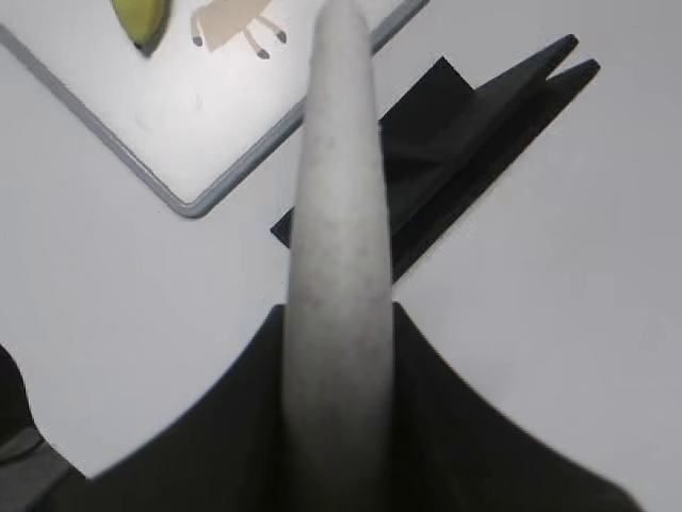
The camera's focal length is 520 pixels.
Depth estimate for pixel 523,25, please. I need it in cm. 33.8 centimetres.
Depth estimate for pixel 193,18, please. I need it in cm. 30.8 centimetres.
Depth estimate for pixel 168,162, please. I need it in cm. 31.2 centimetres.
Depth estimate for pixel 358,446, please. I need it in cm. 8.6 centimetres.
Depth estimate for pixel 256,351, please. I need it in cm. 9.5 centimetres.
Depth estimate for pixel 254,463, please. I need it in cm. 6.5 centimetres.
